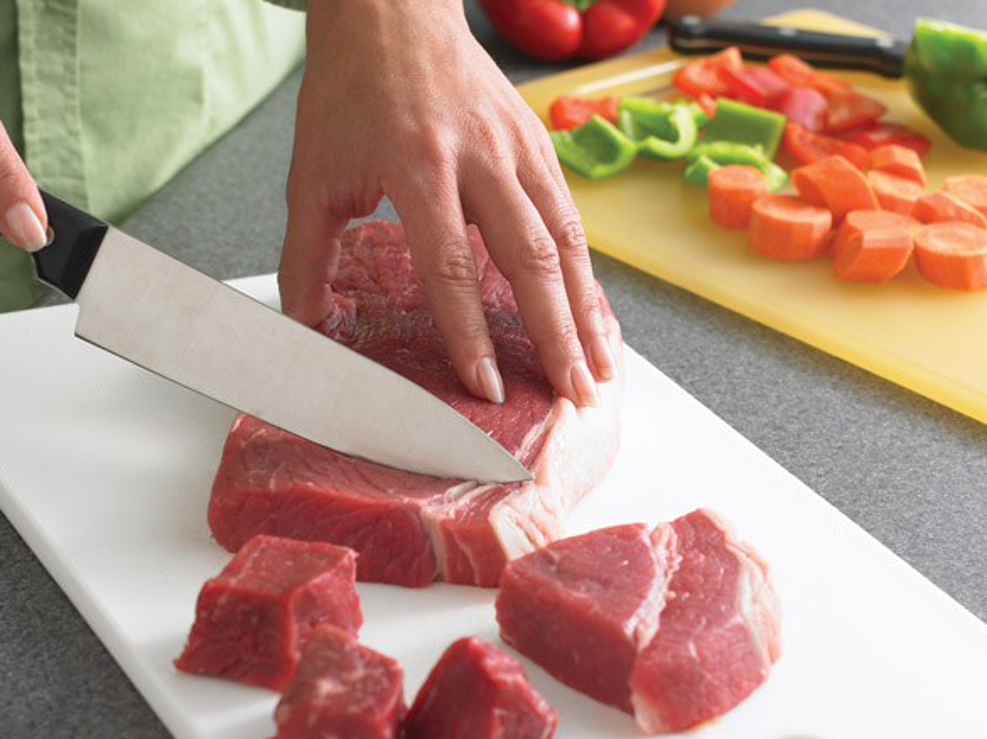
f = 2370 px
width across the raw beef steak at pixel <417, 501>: 146 millimeters
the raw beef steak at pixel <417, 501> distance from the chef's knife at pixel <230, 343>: 88 millimeters
